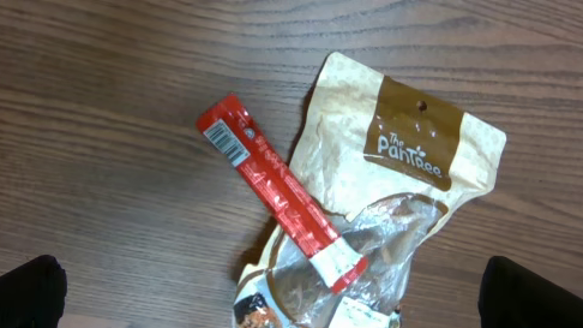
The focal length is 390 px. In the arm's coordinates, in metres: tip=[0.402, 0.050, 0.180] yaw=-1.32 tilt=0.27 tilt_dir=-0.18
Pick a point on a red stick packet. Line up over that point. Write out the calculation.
Red stick packet: at (226, 125)
Where the gripper would land: (236, 136)
Error right in the image ~ -0.007 m
Error up in the image ~ 0.008 m
Image right, in the arm's axes = (cos(yaw), sin(yaw)) = (cos(-1.32), sin(-1.32)) = (0.248, -0.969)
Image up, in the arm's axes = (-sin(yaw), cos(yaw)) = (0.969, 0.248)
Move = error right * image right + error up * image up = -0.007 * (0.248, -0.969) + 0.008 * (0.969, 0.248) = (0.006, 0.009) m
Goal = tip + move = (0.402, 0.050) + (0.006, 0.009) = (0.408, 0.059) m
Length of the move = sqrt(0.006**2 + 0.009**2) = 0.011 m
Lined up already (within 0.02 m)? 0.011 < 0.02, so yes
